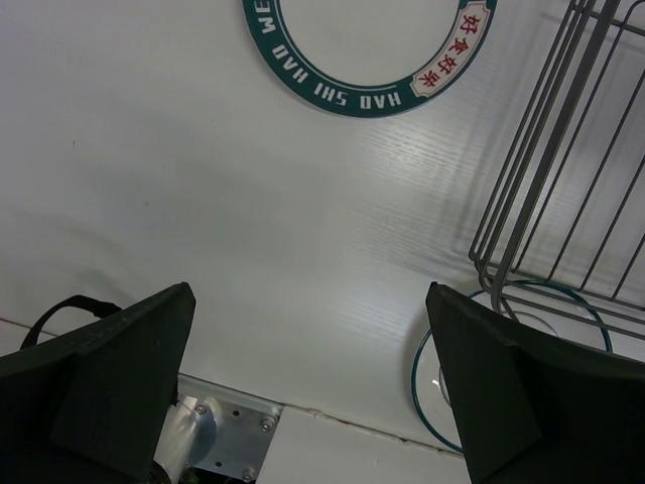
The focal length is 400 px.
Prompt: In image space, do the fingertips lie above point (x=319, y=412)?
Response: yes

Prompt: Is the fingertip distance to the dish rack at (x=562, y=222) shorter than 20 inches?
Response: yes

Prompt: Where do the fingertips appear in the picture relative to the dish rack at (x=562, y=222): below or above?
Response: below

